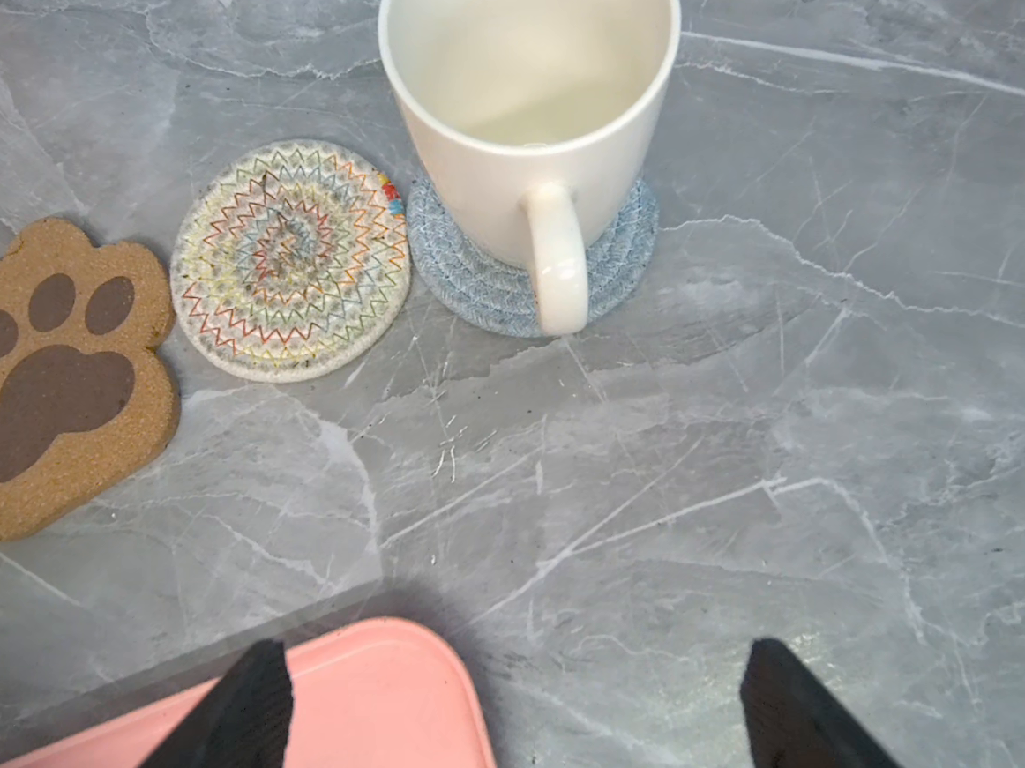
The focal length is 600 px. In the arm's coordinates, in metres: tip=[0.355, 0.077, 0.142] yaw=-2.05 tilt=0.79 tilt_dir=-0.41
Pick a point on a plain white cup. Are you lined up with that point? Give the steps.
Plain white cup: at (531, 4)
Where the gripper would land, going straight down: (543, 595)
Gap right in the picture ≈ 0.001 m
Gap up in the picture ≈ 0.178 m
Picture right, in the arm's axes = (cos(yaw), sin(yaw)) = (cos(-2.05), sin(-2.05)) = (-0.461, -0.887)
Picture up, in the arm's axes = (-sin(yaw), cos(yaw)) = (0.887, -0.461)
Move = gap right · picture right + gap up · picture up = 0.001 · (-0.461, -0.887) + 0.178 · (0.887, -0.461) = (0.157, -0.083) m
New position = tip + move = (0.355, 0.077) + (0.157, -0.083) = (0.512, -0.006) m
Distance to move = √(0.157² + (-0.083)²) = 0.178 m
Lined up (within 0.02 m)? 0.178 ≥ 0.02, so no
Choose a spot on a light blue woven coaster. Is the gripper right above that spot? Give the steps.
Light blue woven coaster: at (478, 287)
Where the gripper would land, going straight down: (543, 595)
Gap right in the picture ≈ -0.025 m
Gap up in the picture ≈ 0.112 m
Picture right, in the arm's axes = (cos(yaw), sin(yaw)) = (cos(-2.05), sin(-2.05)) = (-0.461, -0.887)
Picture up, in the arm's axes = (-sin(yaw), cos(yaw)) = (0.887, -0.461)
Move = gap right · picture right + gap up · picture up = -0.025 · (-0.461, -0.887) + 0.112 · (0.887, -0.461) = (0.111, -0.029) m
New position = tip + move = (0.355, 0.077) + (0.111, -0.029) = (0.466, 0.048) m
Distance to move = √(0.111² + (-0.029)²) = 0.115 m
Lined up (within 0.02 m)? 0.115 ≥ 0.02, so no
